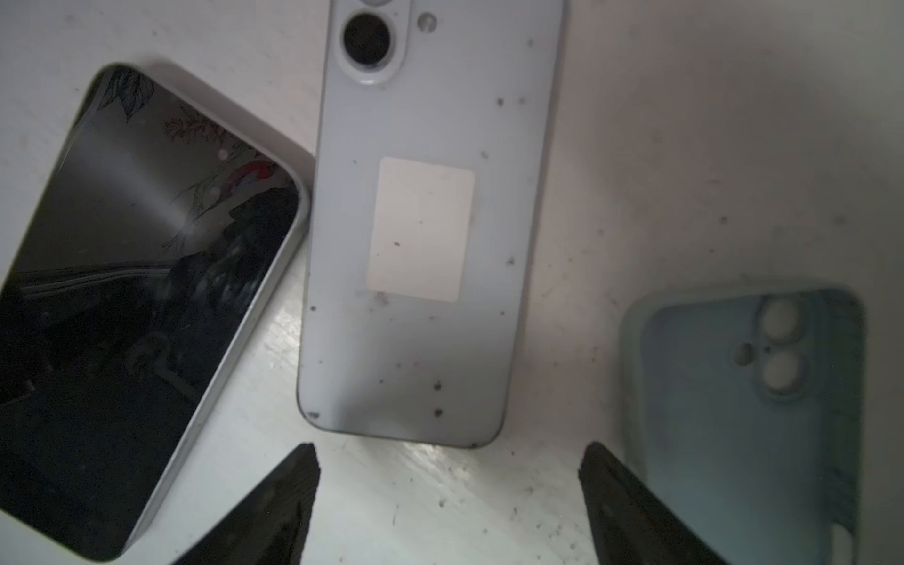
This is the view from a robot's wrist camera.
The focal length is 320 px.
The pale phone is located 0.062 m from the end effector's fingertips.
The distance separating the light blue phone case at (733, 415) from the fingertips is 0.108 m.
